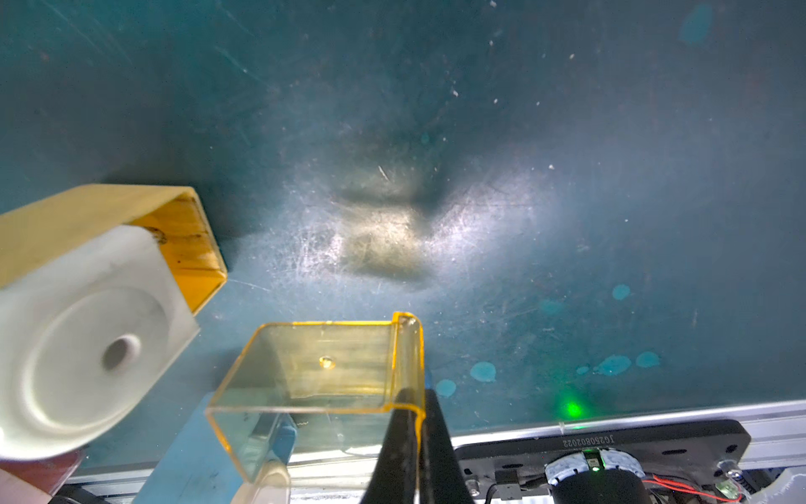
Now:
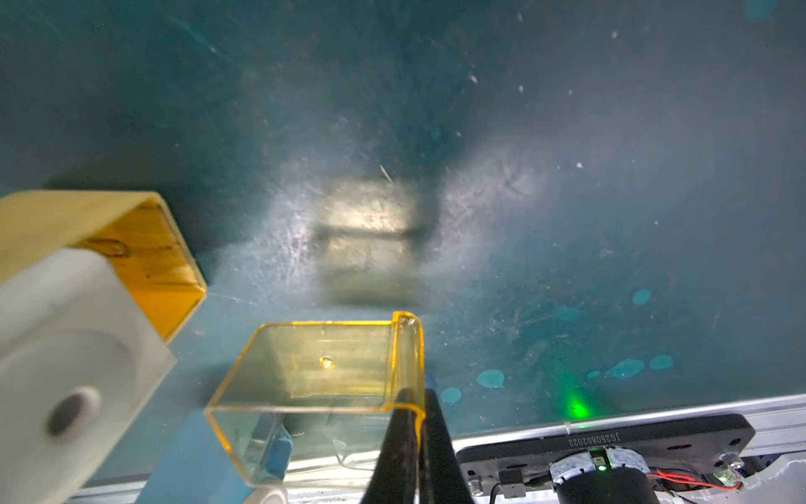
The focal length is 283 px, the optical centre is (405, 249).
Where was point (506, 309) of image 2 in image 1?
[494, 301]
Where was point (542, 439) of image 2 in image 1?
[537, 440]
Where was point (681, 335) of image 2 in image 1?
[664, 333]
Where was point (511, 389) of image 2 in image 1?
[503, 383]
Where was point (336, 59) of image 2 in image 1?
[342, 77]
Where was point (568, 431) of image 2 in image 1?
[562, 432]
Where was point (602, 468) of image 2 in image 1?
[596, 469]
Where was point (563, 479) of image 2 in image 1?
[557, 480]
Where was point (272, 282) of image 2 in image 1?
[284, 269]
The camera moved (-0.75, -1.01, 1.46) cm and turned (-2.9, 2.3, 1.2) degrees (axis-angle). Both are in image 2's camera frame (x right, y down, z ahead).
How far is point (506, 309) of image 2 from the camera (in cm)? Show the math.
Same point in image 1: (494, 301)
Lens distortion: small
With the camera's turn undone = (494, 301) rotated by (2.9, -2.3, -1.2) degrees = (482, 284)
Shift in y = 284 - 309 = -25 px
Pixels from centre = 284 - 249 = 35 px
Depth = (focal length * move down - pixels from centre * move ahead) / shift = (283 * (-1.01) - 35 * 1.46) / (-25) = (-285.83 - 51.1) / (-25) = -336.93 / (-25) = 13.5 cm
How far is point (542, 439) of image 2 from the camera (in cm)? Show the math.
Same point in image 1: (537, 440)
Lens distortion: small, but non-square pixels can throw off triangulation
Depth by eye ≈ 20.1 cm
